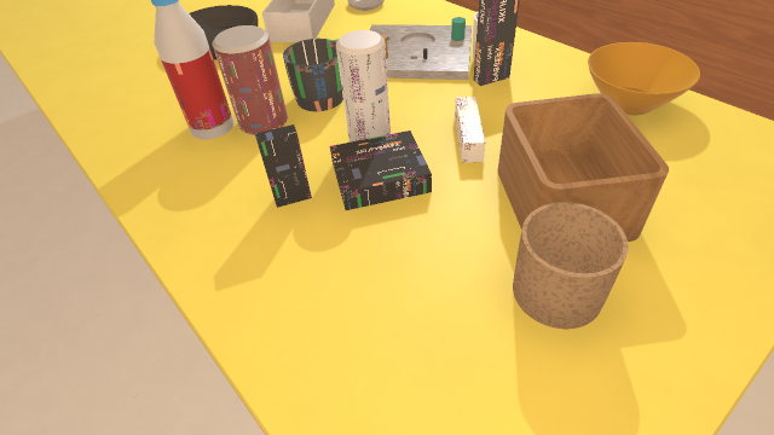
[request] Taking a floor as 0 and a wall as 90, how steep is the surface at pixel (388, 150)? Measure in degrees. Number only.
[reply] 0
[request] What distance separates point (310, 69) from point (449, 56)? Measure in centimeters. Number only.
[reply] 22.7
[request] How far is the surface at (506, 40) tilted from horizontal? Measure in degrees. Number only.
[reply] 90
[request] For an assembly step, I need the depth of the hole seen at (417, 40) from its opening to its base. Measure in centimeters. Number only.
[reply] 0.6
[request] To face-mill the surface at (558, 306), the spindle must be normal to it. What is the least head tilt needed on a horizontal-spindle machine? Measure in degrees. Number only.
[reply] 1
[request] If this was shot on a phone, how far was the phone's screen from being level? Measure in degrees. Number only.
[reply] 45
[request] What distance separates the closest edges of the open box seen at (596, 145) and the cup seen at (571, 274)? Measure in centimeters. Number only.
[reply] 0.7
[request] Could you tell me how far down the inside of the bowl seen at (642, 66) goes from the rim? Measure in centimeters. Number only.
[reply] 4.8
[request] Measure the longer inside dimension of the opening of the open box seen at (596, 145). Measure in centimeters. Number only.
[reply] 12.5
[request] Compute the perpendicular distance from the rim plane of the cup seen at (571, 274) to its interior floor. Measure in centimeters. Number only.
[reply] 6.6
